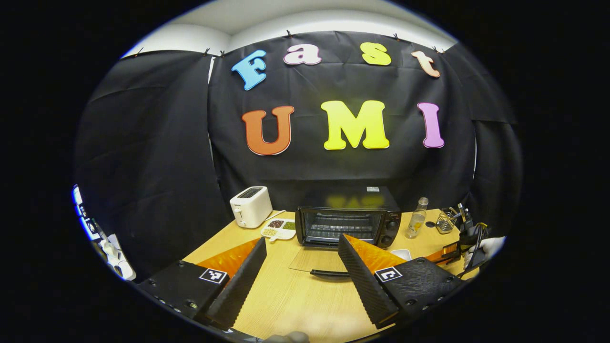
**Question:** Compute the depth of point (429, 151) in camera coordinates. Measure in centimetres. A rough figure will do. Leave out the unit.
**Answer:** 60

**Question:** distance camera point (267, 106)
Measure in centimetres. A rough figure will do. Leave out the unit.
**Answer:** 75

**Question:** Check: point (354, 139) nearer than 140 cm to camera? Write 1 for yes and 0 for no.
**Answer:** 1

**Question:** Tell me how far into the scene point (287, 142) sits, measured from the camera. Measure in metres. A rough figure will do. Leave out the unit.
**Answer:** 0.78

